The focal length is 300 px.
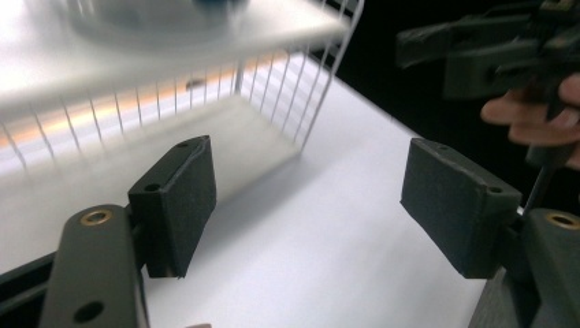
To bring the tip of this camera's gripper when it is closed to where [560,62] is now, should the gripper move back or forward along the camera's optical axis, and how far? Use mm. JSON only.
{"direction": "forward", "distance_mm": 39}

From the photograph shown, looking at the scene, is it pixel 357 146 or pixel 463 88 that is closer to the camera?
pixel 463 88

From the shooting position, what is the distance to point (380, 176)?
45.6 cm

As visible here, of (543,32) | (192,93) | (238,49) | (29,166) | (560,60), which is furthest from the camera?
(192,93)

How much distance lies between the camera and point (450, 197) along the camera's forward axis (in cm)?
8.4

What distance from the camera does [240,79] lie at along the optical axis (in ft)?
1.59

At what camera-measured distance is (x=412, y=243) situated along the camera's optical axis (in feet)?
1.28

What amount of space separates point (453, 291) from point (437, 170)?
34.6 cm

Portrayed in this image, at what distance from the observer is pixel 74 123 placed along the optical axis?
14.29 inches

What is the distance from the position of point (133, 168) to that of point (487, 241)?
352 millimetres

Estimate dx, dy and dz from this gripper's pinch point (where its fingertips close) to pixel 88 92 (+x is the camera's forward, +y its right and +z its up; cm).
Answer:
(8.1, -13.4, 4.1)

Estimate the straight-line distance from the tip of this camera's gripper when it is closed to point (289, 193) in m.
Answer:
0.29

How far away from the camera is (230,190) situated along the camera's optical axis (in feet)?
1.16

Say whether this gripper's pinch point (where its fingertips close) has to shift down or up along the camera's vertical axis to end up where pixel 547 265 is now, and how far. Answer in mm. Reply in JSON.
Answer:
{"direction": "down", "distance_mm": 24}

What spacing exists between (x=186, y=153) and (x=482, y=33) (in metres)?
0.22

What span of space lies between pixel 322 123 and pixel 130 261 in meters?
0.47

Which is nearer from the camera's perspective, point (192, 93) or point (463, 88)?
point (463, 88)

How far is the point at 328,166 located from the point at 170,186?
1.261ft

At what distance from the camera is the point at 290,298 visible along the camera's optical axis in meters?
0.30

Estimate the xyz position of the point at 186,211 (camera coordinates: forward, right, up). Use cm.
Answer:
(7.7, -2.7, -1.2)

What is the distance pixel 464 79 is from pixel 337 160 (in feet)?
1.01

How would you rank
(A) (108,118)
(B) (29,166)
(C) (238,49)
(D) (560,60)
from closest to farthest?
(D) (560,60), (C) (238,49), (B) (29,166), (A) (108,118)

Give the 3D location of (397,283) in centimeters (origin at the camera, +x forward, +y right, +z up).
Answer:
(34.5, 12.5, -13.9)

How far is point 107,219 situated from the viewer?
62mm

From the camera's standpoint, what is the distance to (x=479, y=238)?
0.245ft

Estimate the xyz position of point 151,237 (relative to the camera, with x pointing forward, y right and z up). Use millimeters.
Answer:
(68, -32, -17)

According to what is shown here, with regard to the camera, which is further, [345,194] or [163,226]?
[345,194]
